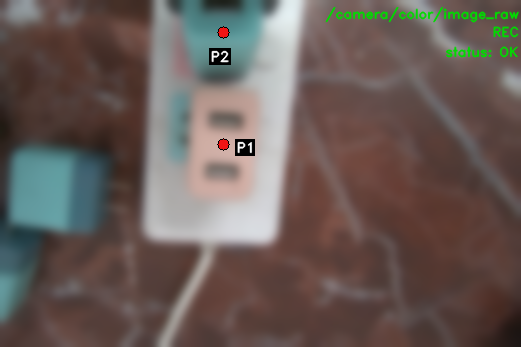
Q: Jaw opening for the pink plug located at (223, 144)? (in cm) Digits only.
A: 2.5
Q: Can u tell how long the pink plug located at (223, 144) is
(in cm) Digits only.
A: 3.9
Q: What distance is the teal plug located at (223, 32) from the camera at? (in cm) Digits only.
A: 8.2
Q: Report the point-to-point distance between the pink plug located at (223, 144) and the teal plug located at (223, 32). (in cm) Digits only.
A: 3.5
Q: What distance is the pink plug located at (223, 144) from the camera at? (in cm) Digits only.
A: 9.6
